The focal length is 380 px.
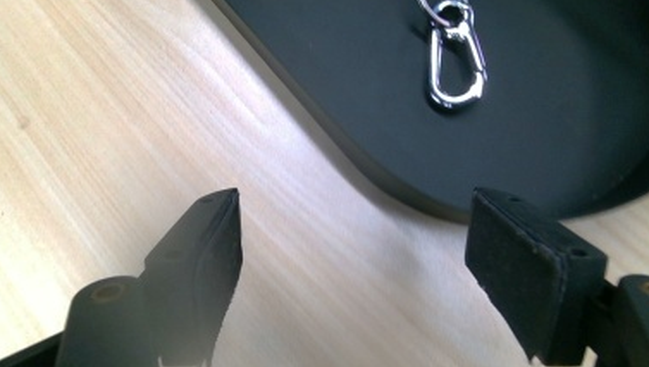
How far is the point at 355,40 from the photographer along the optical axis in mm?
169

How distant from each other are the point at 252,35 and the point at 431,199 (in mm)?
107

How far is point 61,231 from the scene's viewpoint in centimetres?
15.8

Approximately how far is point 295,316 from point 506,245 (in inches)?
3.59

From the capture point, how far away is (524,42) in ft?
0.541

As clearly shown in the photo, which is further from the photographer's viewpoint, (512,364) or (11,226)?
(11,226)

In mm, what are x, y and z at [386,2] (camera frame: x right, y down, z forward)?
(28, -82, 172)

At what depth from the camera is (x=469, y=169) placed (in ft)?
0.510

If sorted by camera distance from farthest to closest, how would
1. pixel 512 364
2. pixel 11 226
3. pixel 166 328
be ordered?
1. pixel 11 226
2. pixel 512 364
3. pixel 166 328

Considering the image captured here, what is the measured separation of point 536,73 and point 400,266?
102mm

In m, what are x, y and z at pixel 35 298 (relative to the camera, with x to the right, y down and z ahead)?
(-0.120, 0.048, 0.153)

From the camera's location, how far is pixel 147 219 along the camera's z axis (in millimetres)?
158

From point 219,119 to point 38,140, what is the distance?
84 millimetres

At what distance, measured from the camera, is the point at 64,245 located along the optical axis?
0.157 m

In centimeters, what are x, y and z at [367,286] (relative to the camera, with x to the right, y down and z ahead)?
(1.7, 4.1, 14.8)

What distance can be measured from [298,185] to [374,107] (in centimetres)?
4.7

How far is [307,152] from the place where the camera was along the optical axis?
0.160 metres

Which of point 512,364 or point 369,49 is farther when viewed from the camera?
point 369,49

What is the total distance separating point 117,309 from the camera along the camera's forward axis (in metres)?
0.061

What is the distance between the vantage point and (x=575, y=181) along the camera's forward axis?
0.498ft

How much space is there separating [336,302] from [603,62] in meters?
0.152

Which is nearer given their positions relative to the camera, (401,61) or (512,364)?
(512,364)

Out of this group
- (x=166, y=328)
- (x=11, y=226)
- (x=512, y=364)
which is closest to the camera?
(x=166, y=328)
